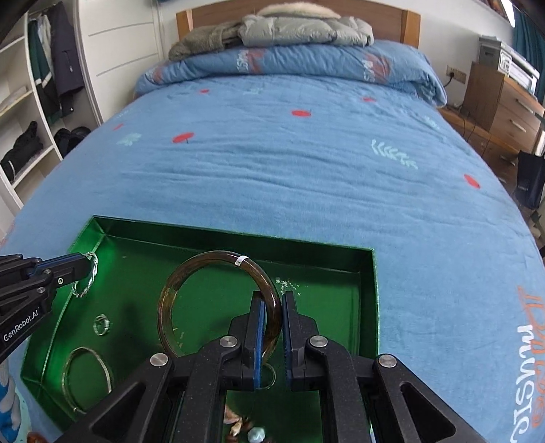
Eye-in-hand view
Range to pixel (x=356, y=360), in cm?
7 centimeters.
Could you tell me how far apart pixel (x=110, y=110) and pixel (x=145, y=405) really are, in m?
1.56 meters.
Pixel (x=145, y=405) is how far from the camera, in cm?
4 centimeters.
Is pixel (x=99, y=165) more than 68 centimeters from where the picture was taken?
No.
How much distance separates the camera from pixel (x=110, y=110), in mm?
996 millimeters.
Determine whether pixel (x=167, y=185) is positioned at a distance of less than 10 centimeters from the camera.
No.
